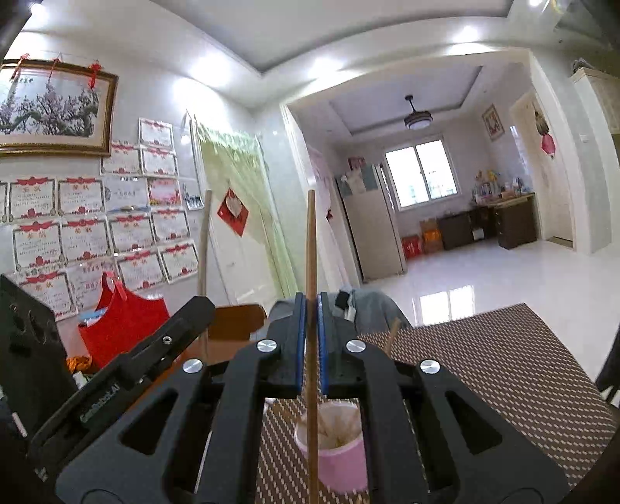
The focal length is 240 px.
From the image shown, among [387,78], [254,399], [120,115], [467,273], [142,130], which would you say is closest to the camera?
[254,399]

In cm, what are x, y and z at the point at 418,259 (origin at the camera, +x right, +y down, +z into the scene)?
(194.1, 34.9, 400.8)

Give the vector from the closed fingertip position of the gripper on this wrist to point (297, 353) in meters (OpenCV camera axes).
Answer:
(-0.006, 0.003, -0.051)

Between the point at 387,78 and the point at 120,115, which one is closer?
the point at 120,115

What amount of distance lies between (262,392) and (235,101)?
2705mm

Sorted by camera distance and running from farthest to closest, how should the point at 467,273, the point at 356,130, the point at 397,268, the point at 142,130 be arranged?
the point at 356,130
the point at 397,268
the point at 467,273
the point at 142,130

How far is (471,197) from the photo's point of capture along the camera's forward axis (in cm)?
396.7

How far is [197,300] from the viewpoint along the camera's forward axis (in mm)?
138

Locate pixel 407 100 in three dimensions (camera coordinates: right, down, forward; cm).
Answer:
(157.1, -226.0, 319.4)

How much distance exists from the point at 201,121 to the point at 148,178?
78.5 cm

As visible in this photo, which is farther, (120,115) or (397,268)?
(397,268)

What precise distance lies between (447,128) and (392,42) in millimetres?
3127

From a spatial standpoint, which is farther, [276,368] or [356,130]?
[356,130]

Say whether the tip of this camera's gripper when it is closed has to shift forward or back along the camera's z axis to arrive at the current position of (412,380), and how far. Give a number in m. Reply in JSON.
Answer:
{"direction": "back", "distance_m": 0.066}

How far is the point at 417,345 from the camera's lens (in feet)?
1.516

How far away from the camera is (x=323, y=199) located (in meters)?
2.823

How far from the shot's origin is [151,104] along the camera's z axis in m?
1.158

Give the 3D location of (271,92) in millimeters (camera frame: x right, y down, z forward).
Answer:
(-413, -1593, 2217)

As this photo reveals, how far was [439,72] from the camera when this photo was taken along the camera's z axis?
236.5cm

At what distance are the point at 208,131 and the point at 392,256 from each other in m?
3.028

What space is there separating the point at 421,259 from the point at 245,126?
11.605 feet

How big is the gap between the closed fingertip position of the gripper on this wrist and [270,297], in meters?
2.144

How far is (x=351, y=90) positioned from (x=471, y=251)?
10.262 feet

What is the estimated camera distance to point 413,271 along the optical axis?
137.13 inches

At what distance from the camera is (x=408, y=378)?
0.211 feet

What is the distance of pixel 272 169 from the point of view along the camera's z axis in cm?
244.6

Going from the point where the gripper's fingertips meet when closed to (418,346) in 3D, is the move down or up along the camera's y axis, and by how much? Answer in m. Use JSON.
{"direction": "down", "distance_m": 0.199}
